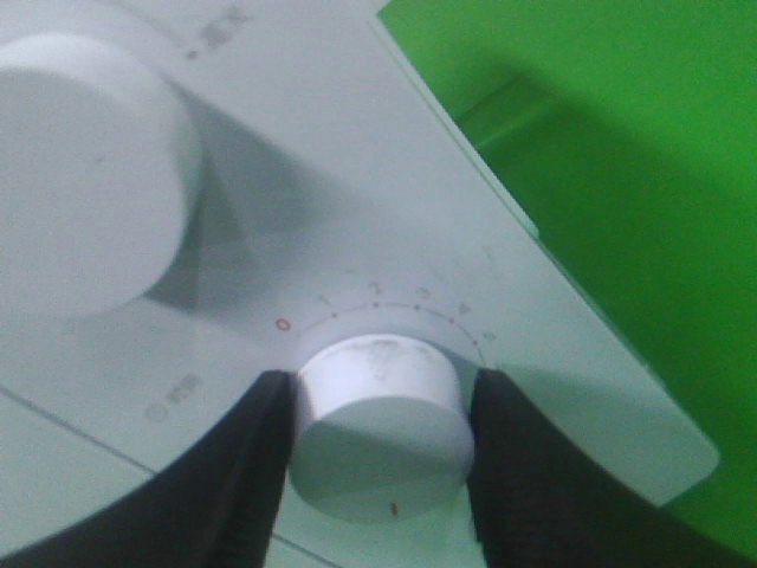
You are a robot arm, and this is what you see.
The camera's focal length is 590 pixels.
distance gripper fingertips→the small white round plastic dial in mm? Number only.
14
